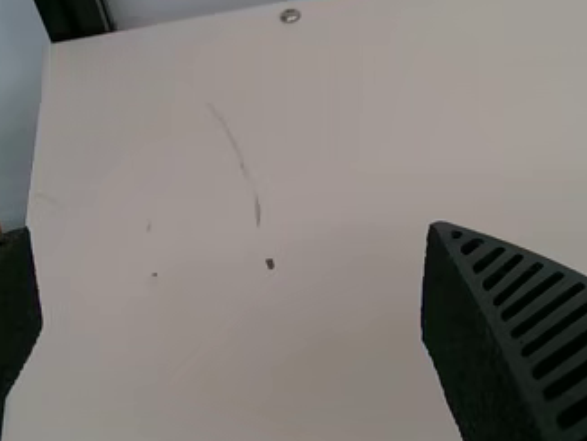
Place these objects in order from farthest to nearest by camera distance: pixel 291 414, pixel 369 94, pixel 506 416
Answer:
pixel 369 94 > pixel 291 414 > pixel 506 416

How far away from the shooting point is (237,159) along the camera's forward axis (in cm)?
40.0

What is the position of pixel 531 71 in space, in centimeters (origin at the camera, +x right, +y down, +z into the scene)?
(14.3, -8.9, 42.8)

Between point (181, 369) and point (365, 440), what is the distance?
0.09 meters

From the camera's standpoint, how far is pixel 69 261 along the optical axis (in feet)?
1.19

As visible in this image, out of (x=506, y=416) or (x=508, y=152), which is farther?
(x=508, y=152)

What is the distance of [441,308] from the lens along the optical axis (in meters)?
0.13

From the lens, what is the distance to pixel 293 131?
41.2cm

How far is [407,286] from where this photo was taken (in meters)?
0.34

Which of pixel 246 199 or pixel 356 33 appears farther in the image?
pixel 356 33

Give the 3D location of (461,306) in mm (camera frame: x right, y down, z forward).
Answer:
(27, 14, 114)

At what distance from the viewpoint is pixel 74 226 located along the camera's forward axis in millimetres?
378

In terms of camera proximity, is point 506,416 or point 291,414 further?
point 291,414

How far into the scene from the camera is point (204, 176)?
0.39 meters

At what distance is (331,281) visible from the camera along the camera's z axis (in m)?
0.34

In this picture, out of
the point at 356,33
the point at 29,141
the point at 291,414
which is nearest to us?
the point at 291,414

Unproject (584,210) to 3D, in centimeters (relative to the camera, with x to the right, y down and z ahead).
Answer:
(14.5, -0.5, 35.6)

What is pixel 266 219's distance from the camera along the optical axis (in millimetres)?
370

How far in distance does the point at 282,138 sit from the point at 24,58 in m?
0.26

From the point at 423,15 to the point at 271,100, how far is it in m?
0.13

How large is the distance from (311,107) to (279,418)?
0.20 m

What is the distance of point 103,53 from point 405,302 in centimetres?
27.9

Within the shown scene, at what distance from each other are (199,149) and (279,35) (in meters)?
0.11
